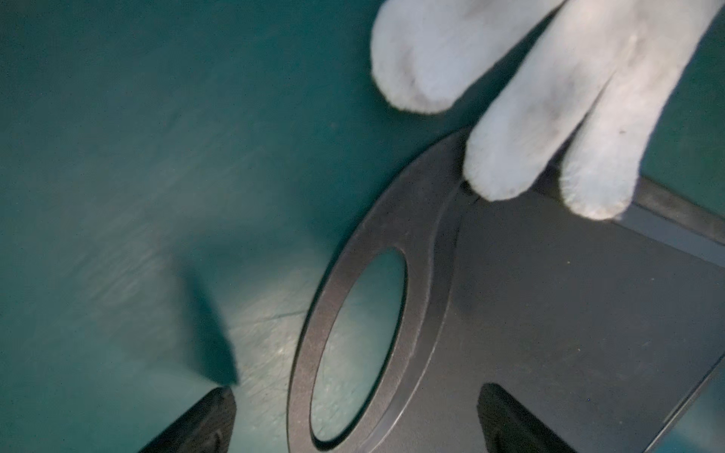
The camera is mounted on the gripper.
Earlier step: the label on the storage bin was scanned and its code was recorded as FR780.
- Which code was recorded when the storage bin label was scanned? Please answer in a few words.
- The code was FR780.
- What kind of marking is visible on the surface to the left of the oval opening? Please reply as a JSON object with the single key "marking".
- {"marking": "pale scuffs and scratches"}
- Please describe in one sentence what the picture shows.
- White-gloved fingers touch the edge of a flat, dark grey object with an oval handle opening, which lies on a scuffed green surface, with two dark gripper tips visible at the bottom.
- Depth ordering question: the board near (x=549, y=313) in front of the point at (x=534, y=402) relative to the camera?
- yes
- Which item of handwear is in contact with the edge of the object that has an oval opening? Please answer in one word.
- Glove
